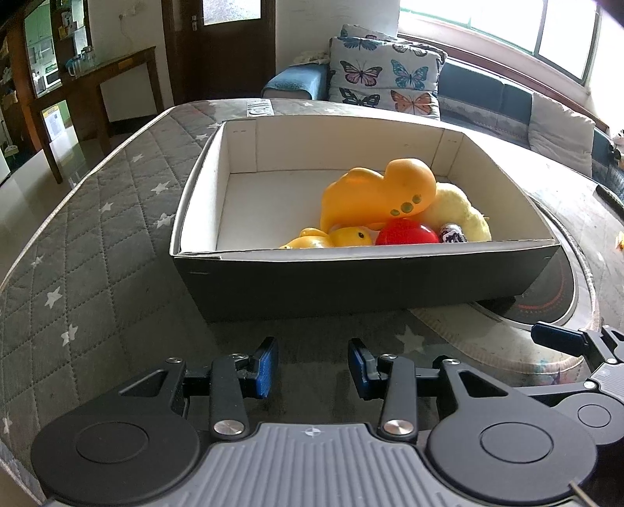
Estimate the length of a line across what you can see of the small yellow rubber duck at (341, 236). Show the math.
Real size ~ 5.2 cm
Edge pixels: (295, 238), (370, 236)
Apparent size = sqrt((370 - 295)**2 + (238 - 236)**2) = 75 px
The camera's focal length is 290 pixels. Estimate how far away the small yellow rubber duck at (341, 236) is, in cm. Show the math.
Distance = focal length * real size / apparent size = 290 * 5.2 / 75 = 20.1 cm
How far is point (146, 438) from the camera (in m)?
0.05
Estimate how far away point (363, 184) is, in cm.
20.2
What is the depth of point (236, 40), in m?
1.51
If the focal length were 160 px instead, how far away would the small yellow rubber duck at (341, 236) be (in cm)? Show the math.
Distance = focal length * real size / apparent size = 160 * 5.2 / 75 = 11.1 cm
